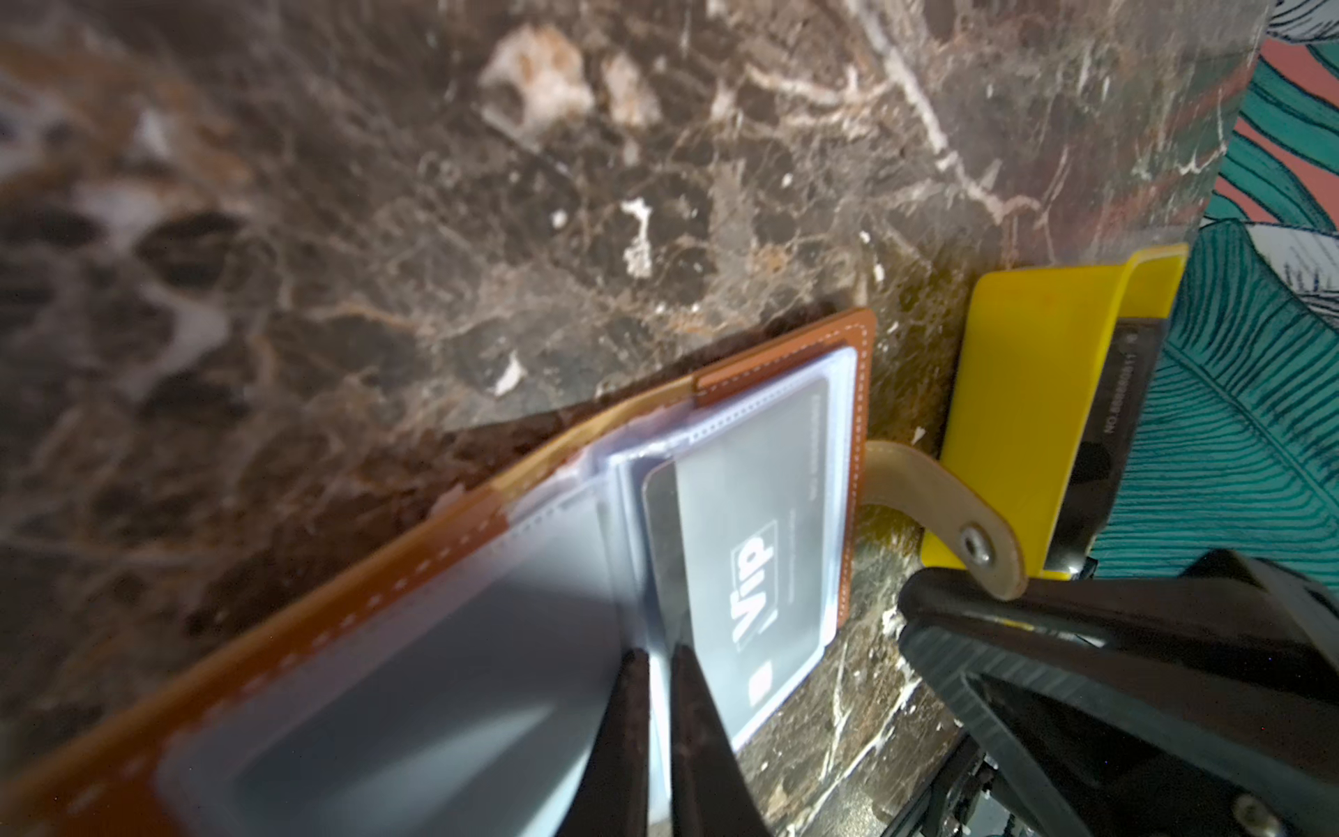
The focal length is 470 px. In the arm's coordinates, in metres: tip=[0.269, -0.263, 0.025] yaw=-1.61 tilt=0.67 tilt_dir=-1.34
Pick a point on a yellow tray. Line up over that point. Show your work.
Yellow tray: at (1029, 405)
Where the gripper would land: (617, 636)
Error right in the image ≈ 0.138 m
Error up in the image ≈ 0.031 m
Image right, in the arm's axes = (cos(yaw), sin(yaw)) = (cos(-1.61), sin(-1.61)) = (-0.039, -0.999)
Image up, in the arm's axes = (-sin(yaw), cos(yaw)) = (0.999, -0.039)
Move = error right · image right + error up · image up = 0.138 · (-0.039, -0.999) + 0.031 · (0.999, -0.039) = (0.026, -0.139) m
New position = tip + move = (0.269, -0.263) + (0.026, -0.139) = (0.295, -0.402) m
Distance to move = √(0.026² + (-0.139)²) = 0.141 m
Lined up before the move (within 0.02 m)? 0.141 ≥ 0.02, so no
